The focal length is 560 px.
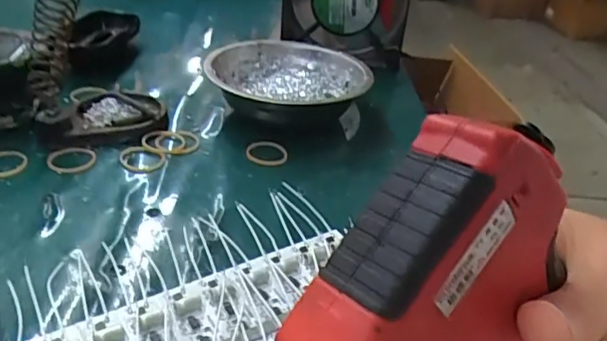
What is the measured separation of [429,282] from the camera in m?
0.14

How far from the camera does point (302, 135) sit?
416 mm

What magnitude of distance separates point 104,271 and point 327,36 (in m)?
0.35

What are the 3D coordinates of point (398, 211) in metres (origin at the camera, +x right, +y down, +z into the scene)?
(0.025, 0.010, 0.145)

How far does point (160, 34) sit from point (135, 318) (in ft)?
2.56

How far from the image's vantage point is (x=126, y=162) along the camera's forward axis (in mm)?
377

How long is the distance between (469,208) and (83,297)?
0.20 m

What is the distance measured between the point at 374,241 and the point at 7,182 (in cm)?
28.5

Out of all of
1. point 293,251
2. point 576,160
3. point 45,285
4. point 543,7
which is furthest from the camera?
point 543,7

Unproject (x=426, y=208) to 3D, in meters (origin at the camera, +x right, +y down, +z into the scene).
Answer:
(0.031, 0.010, 0.141)

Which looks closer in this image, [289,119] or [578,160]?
[289,119]

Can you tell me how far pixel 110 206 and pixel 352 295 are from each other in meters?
0.23

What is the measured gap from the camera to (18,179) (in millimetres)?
351

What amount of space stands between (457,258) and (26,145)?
1.106 feet

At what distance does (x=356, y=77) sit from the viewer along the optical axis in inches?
17.85

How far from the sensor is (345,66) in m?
0.48

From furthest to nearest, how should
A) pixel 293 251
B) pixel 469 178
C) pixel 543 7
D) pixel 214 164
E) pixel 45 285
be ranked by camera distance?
pixel 543 7, pixel 214 164, pixel 293 251, pixel 45 285, pixel 469 178

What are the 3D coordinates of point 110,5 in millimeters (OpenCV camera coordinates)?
(-341, -292, 991)

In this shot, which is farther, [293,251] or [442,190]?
[293,251]

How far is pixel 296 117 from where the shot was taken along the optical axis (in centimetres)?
39.8

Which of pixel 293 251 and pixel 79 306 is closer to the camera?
pixel 79 306

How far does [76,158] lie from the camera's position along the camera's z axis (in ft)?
1.22

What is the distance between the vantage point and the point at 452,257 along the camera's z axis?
14.0cm
